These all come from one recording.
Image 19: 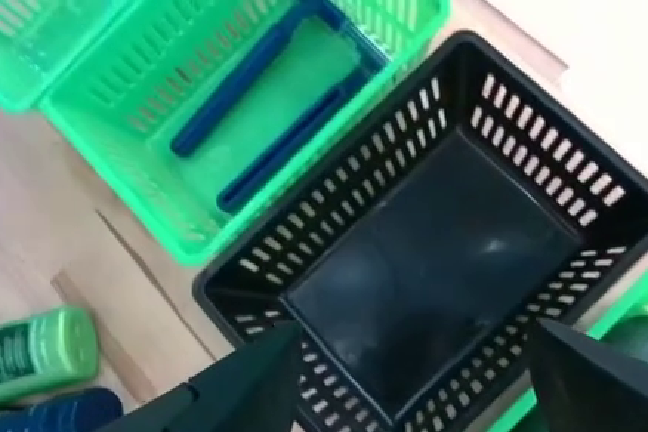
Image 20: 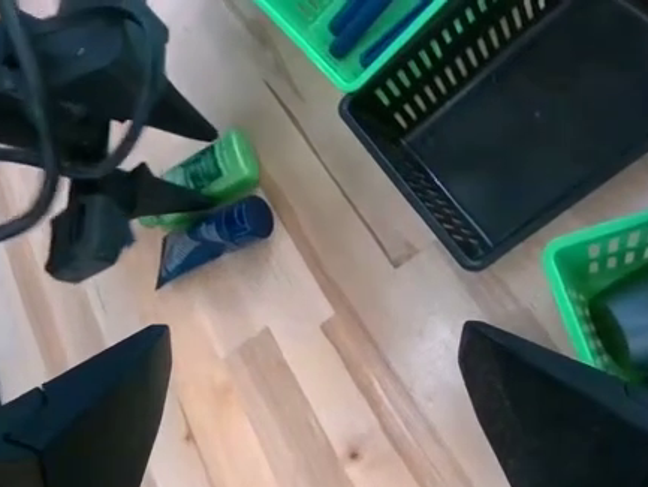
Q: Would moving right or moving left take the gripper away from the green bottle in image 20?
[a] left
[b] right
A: b
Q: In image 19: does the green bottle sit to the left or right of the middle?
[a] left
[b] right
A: a
